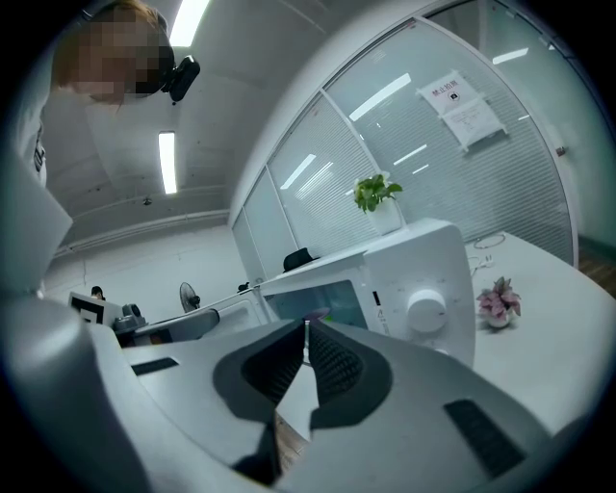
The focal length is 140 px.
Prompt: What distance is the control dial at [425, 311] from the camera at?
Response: Roughly 0.3 ft.

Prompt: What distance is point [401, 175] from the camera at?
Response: Roughly 2.5 ft.

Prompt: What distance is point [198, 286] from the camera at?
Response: Roughly 8.5 ft.

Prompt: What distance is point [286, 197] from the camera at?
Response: Roughly 5.1 ft.

